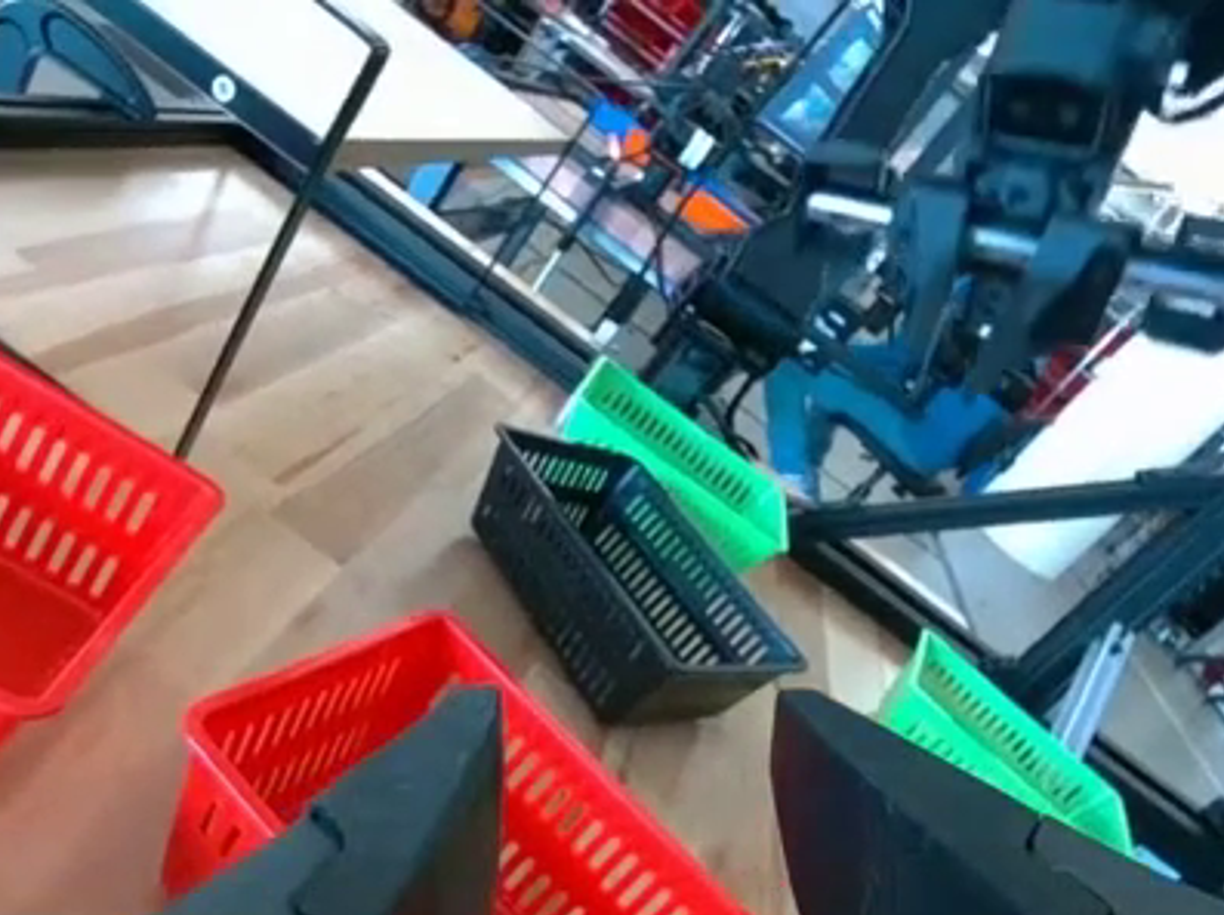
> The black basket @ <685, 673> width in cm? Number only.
16.3
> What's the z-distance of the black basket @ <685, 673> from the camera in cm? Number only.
42.3
